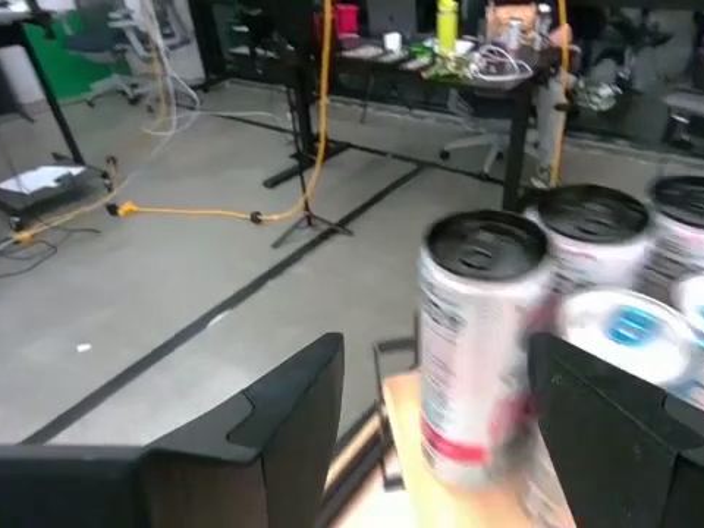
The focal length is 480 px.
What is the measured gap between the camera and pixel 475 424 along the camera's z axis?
232 millimetres

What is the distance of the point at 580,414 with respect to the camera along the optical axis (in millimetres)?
78

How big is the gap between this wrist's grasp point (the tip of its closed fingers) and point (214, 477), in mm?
69

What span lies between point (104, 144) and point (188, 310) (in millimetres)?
2158

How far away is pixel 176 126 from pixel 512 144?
269.5 centimetres

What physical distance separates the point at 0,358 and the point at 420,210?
1.885 m

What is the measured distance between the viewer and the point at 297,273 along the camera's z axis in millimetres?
2135

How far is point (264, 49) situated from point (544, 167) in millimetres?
1530

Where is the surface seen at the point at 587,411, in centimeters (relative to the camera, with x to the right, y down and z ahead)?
(3.9, 2.5, 7.6)

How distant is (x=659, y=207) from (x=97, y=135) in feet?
13.447

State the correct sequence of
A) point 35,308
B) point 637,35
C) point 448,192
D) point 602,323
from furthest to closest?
point 637,35 > point 448,192 > point 35,308 > point 602,323

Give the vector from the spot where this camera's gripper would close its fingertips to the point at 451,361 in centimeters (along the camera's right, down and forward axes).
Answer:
(2.6, 2.4, 10.5)

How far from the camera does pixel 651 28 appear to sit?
2917 millimetres

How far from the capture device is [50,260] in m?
2.365

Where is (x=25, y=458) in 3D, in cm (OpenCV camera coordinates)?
(-2.4, 1.5, 3.7)

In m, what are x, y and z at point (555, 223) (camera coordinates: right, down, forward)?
(0.092, -0.018, 0.209)

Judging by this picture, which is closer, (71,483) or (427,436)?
(71,483)

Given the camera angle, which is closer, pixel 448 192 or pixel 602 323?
pixel 602 323

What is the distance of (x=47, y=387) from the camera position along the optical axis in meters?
1.708

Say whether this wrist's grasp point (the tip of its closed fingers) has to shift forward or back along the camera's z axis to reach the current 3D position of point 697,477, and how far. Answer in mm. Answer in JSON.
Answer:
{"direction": "back", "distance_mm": 57}

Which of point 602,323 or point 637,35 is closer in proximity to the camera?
point 602,323

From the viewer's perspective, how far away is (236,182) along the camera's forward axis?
2.914m

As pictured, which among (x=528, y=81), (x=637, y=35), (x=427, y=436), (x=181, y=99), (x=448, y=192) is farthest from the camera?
(x=181, y=99)

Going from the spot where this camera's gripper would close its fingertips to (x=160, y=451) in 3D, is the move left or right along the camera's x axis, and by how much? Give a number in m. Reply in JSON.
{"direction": "left", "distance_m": 0.034}

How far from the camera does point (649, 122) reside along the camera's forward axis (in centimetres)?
288.5

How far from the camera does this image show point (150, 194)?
2.856m

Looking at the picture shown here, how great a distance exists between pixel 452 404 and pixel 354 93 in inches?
153.35
